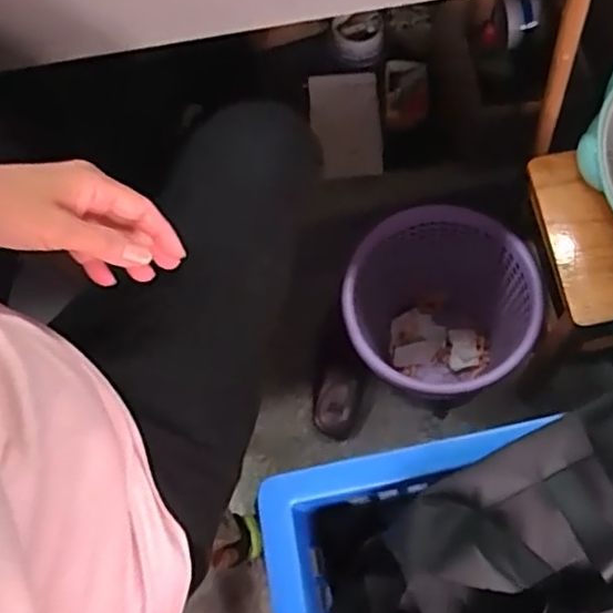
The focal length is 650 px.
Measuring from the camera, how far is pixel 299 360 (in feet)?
3.669

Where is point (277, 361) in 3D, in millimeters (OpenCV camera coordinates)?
(-38, 93, 1123)

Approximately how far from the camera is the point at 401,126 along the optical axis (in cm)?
103.8

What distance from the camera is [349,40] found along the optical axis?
1051mm

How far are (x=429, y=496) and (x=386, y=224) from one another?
0.530 metres

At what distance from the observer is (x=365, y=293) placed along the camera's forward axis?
1184mm

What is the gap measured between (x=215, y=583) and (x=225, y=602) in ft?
0.107

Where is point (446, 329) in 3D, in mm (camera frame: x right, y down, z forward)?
(253, 42, 1126)

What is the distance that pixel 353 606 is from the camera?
60.3cm

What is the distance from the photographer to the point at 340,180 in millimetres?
1053

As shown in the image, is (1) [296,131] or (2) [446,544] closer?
(2) [446,544]

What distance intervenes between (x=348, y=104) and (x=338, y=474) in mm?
716

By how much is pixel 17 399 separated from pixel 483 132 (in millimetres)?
747

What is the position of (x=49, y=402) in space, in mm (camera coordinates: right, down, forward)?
(-141, 55, 410)

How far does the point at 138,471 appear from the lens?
46.7cm

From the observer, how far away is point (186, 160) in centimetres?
59.3

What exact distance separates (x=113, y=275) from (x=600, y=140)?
0.536 metres

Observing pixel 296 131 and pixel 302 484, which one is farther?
pixel 296 131

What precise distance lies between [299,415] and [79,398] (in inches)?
29.28

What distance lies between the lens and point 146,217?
1.637ft
